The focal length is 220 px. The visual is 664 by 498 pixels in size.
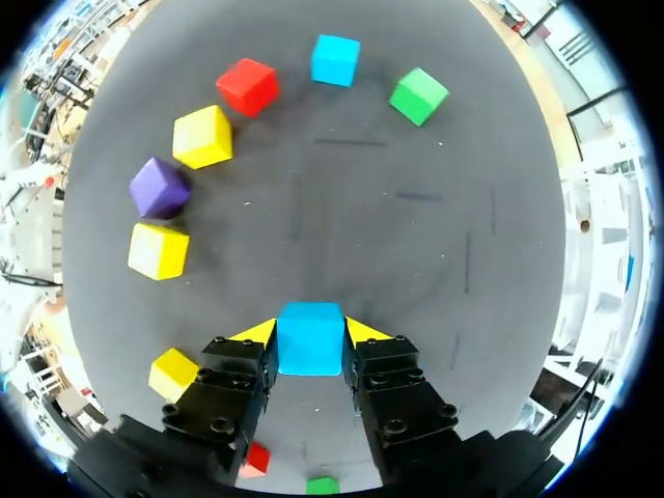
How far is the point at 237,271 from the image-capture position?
137 mm

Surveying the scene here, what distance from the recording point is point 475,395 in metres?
0.14

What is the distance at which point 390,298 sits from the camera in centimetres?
13.8

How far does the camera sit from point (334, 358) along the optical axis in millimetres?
90

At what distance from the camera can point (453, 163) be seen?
13.8 centimetres

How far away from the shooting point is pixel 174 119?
138 millimetres

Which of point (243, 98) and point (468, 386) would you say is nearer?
point (243, 98)

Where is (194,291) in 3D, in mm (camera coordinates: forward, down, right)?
(137, 35, -89)

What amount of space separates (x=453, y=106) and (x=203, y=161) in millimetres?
208

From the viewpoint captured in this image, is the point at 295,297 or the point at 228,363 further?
the point at 295,297

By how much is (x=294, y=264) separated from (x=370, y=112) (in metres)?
0.12

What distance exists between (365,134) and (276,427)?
9.74 inches

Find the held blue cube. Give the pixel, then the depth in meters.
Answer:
(311, 338), 0.090 meters

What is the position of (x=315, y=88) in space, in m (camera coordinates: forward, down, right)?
(0.138, -0.117, -0.002)

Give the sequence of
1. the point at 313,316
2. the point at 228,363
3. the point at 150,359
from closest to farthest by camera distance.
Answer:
the point at 228,363
the point at 313,316
the point at 150,359

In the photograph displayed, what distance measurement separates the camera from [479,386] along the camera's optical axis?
0.14 meters

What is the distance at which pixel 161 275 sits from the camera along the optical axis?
112 mm

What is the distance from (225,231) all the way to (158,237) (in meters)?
0.05
